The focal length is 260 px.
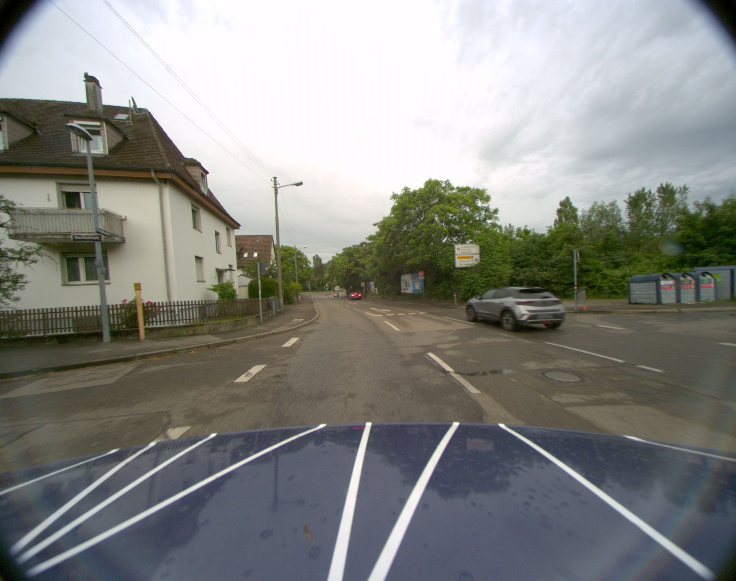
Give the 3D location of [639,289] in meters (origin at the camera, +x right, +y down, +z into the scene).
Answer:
(15.07, -0.23, 14.40)

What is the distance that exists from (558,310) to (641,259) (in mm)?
23261

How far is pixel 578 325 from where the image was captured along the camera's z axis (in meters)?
7.06

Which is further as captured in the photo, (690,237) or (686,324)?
(690,237)

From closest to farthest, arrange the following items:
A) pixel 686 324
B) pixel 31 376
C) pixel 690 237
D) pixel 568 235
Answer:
1. pixel 31 376
2. pixel 686 324
3. pixel 690 237
4. pixel 568 235

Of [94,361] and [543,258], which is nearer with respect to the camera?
[94,361]

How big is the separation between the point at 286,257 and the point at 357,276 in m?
18.8

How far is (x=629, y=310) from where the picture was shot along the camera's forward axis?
1251cm

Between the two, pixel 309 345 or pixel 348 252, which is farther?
pixel 348 252

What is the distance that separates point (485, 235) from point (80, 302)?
24626 millimetres

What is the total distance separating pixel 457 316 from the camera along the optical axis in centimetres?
1395

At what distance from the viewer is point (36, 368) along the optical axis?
19.6 feet

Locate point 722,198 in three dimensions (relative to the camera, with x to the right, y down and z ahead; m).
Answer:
(26.46, -7.10, 19.35)

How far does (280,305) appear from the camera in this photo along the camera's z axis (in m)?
19.1

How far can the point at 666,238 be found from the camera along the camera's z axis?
19.5 meters

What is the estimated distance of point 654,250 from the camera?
886 inches

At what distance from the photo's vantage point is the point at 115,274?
11.0m

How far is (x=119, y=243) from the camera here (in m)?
11.0

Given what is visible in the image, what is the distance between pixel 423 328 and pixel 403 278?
25954 millimetres

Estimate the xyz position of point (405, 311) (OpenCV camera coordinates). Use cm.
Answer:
(253, 130, 1844)

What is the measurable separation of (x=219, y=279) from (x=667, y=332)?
21355mm

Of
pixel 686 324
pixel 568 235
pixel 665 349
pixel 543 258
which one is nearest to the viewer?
pixel 665 349

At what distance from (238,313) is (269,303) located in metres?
5.14
